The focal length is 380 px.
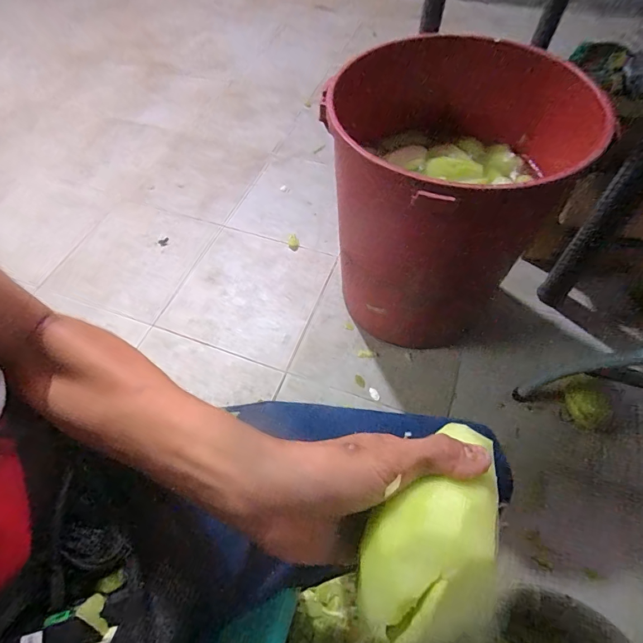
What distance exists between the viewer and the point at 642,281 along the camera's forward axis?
97.1cm

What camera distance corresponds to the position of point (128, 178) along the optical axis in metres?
1.36

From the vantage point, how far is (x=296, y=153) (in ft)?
4.50

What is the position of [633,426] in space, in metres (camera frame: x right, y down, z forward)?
(0.647, 0.217, 0.788)

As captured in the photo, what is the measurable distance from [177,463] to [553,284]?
1.14 meters

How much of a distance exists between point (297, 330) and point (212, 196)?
0.61 meters

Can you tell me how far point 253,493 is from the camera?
20.8 cm

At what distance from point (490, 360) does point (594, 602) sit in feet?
1.56

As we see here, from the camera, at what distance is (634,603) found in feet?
2.19

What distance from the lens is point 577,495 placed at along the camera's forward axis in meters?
0.81

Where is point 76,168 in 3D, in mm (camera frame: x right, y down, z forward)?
(-887, -552, 1376)

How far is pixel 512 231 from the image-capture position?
695mm

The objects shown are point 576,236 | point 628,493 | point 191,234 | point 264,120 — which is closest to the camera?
point 628,493

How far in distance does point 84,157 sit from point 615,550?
1.89 metres

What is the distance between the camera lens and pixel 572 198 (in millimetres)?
854

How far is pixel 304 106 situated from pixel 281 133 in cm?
15.0

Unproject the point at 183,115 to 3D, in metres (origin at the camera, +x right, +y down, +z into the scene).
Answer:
(-0.557, -0.834, 1.539)

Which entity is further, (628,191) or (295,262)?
(295,262)

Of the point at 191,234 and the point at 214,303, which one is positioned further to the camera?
the point at 191,234

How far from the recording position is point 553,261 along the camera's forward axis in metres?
1.08

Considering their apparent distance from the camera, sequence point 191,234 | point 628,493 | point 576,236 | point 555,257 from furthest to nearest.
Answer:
point 191,234 → point 555,257 → point 576,236 → point 628,493

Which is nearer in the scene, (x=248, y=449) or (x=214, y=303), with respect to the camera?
(x=248, y=449)

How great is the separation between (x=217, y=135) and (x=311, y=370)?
106.4cm
